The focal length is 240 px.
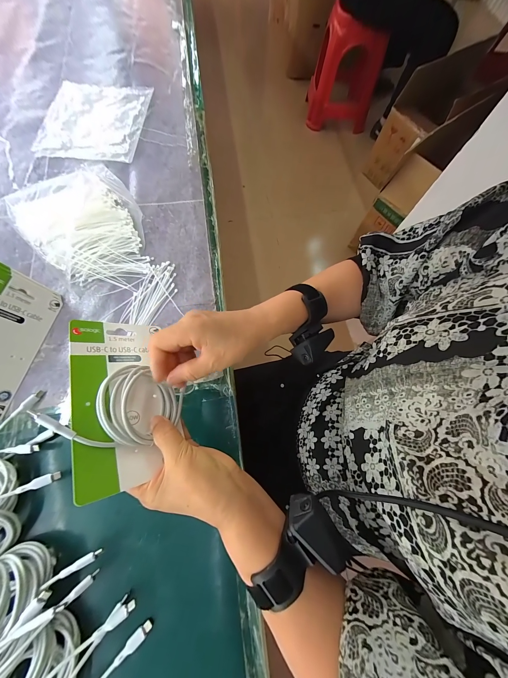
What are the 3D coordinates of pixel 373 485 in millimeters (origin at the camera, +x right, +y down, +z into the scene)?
(113, 138, 227)

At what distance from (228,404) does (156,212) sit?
0.366 meters

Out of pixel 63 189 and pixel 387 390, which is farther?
pixel 63 189

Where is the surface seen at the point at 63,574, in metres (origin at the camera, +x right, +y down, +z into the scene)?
(-0.200, 0.246, 0.251)

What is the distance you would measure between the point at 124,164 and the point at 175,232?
187mm

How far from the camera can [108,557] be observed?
0.297 meters

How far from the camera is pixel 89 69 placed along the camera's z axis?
57.1 cm

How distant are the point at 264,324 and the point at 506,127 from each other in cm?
72.0

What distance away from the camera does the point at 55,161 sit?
46.1 centimetres

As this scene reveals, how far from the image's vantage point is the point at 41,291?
34.9cm

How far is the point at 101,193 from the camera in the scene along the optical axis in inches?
16.29

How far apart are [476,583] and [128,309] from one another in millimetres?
445

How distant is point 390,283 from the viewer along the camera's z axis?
301mm

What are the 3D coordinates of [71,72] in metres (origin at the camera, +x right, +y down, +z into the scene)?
(-0.432, -0.630, 0.570)

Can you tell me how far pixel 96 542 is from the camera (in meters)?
0.304

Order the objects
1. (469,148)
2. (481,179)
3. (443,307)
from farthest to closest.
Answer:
1. (481,179)
2. (469,148)
3. (443,307)

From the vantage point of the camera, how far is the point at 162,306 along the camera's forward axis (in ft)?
1.244

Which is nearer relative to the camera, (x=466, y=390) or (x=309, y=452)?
(x=466, y=390)

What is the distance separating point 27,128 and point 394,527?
86.6cm

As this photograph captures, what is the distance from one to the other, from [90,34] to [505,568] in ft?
3.867

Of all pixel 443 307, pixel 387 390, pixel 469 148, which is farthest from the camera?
pixel 469 148

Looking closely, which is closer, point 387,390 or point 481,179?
point 387,390

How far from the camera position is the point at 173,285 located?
38.6 centimetres
